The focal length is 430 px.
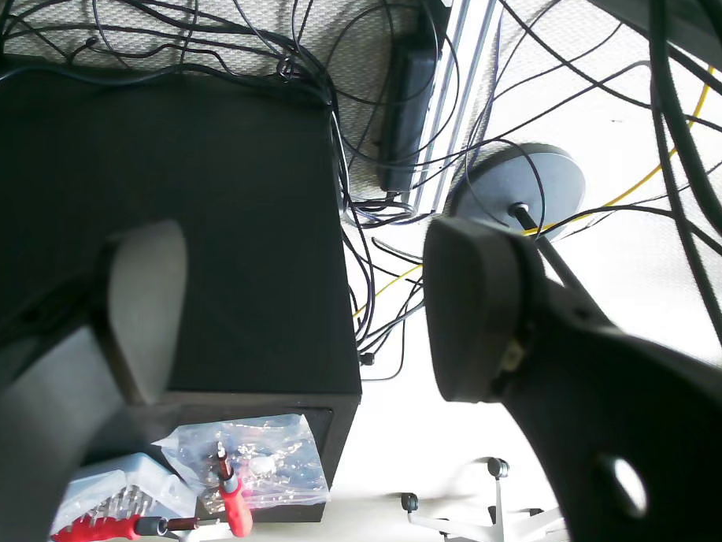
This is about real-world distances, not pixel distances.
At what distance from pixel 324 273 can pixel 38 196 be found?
8.72 inches

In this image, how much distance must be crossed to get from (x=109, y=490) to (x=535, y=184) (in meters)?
0.649

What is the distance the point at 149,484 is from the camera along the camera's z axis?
243mm

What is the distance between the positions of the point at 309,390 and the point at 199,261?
0.118m

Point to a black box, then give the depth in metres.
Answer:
(62, 214), 0.284 metres

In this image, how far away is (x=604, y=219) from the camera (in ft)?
2.524

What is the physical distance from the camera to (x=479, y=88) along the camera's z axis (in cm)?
56.5

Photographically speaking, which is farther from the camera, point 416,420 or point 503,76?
point 416,420

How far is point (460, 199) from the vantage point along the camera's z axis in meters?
0.673

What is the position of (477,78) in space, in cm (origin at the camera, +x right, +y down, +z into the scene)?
(14.3, -24.0, 55.2)

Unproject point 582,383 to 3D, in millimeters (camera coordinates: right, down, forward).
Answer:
(35, 18, 73)

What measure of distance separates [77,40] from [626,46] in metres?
0.675

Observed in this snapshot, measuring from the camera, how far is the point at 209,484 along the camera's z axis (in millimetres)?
261

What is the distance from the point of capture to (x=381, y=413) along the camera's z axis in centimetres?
99.6

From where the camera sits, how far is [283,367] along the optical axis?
0.230 m

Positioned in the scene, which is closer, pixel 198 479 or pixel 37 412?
pixel 37 412

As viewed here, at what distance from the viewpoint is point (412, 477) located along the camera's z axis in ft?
3.998

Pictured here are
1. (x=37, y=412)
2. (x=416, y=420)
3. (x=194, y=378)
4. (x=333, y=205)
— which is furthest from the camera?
(x=416, y=420)
